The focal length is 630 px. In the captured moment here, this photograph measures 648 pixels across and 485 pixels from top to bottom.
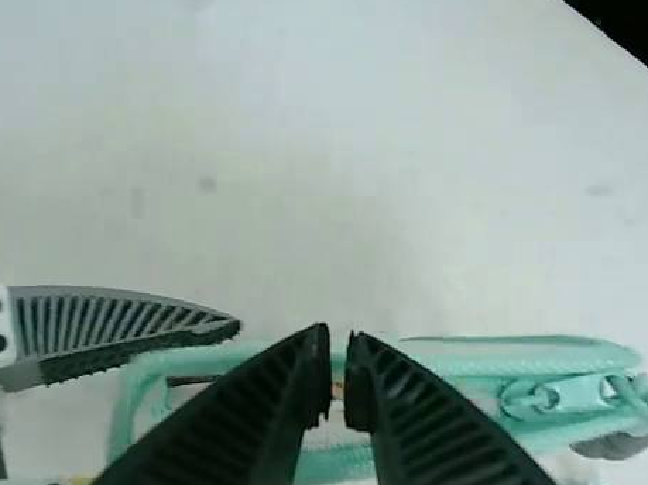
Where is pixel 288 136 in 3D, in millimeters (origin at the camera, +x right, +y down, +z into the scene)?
(-21, -64, 386)

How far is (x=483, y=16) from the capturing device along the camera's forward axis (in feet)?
1.414

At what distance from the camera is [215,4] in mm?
415

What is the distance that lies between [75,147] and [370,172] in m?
0.169

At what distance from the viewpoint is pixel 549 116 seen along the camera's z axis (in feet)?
1.338

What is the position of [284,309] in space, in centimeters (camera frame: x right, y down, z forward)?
(-2.1, 3.6, 34.8)

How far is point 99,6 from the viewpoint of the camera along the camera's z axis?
1.340 feet

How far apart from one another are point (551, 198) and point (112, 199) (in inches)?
10.21

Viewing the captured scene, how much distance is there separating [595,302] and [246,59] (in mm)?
259

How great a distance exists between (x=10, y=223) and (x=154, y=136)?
3.53 inches

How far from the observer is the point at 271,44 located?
40.8 centimetres

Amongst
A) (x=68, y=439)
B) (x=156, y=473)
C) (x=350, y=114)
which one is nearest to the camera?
(x=156, y=473)

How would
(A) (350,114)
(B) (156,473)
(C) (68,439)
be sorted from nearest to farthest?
(B) (156,473) < (C) (68,439) < (A) (350,114)

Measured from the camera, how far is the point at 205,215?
36.4 centimetres

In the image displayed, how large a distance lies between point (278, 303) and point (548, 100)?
22.3 cm

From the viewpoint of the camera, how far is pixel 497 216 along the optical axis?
37.9cm

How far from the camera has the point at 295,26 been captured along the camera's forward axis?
0.415 meters

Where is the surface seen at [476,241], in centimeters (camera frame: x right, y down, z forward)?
(9.0, 0.0, 37.2)

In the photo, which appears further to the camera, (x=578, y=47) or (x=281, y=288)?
(x=578, y=47)

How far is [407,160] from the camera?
387 millimetres

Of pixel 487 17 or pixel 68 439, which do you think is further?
pixel 487 17

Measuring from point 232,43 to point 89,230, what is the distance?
0.483 feet

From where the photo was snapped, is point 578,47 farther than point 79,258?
Yes
